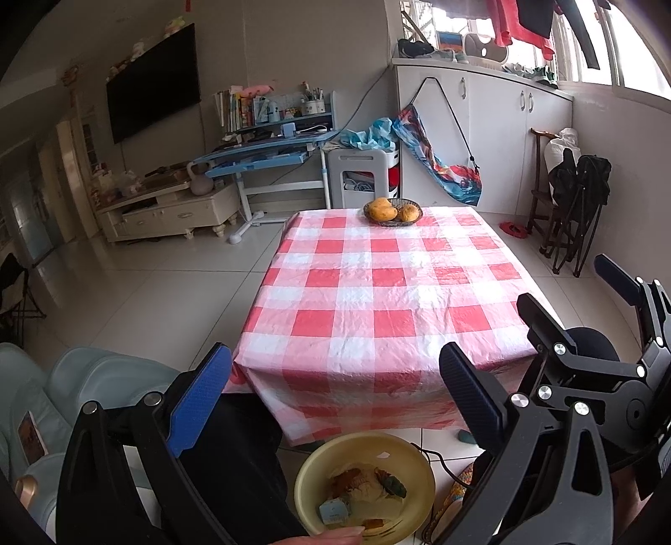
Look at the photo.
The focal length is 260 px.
Question: Find the depth of the checked table at (x=389, y=294). No need to be exact. Use a full sentence.
Answer: The checked table at (x=389, y=294) is at a depth of 0.4m.

Question: Of the surface at (x=299, y=261) and the surface at (x=319, y=108), which is a longer way from the camera? Use a full sentence.
Answer: Checking the surface at (x=299, y=261) against the surface at (x=319, y=108), the farther from the camera turns out to be the surface at (x=319, y=108).

Question: The surface at (x=479, y=80) is how far from the camera? No need to be exact. Use a full sentence.
Answer: From where the picture was taken, the surface at (x=479, y=80) is about 1.0m away.

Question: From where the camera sits, does the surface at (x=539, y=202) lie nearer than the surface at (x=132, y=255)? (Y/N)
Answer: Y.

Question: Depth estimate for the surface at (x=480, y=160), please. No need to be exact. Use a full sentence.
Answer: The estimated depth of the surface at (x=480, y=160) from the camera is 1.3m.

Question: Give an estimate of the distance between the checked table at (x=389, y=294) and the surface at (x=299, y=261). No need to be exact. Use a full sentence.
Answer: The direct distance between the checked table at (x=389, y=294) and the surface at (x=299, y=261) works out to 0.2m.

